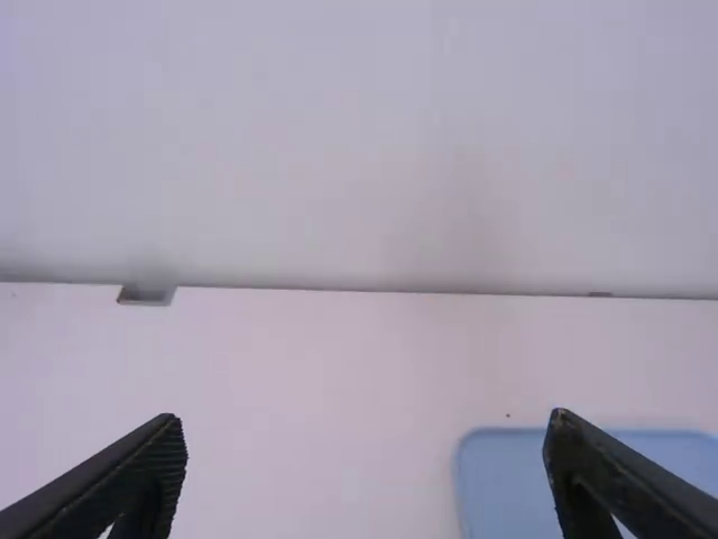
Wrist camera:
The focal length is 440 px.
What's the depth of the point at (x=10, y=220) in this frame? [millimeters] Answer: 502
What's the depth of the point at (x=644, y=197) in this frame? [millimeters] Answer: 471
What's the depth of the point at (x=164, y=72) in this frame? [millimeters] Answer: 381
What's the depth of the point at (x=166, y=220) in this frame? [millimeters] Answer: 501
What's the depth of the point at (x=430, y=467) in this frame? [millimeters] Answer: 405
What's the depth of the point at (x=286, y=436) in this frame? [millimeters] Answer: 421
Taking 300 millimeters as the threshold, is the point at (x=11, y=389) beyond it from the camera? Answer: Yes
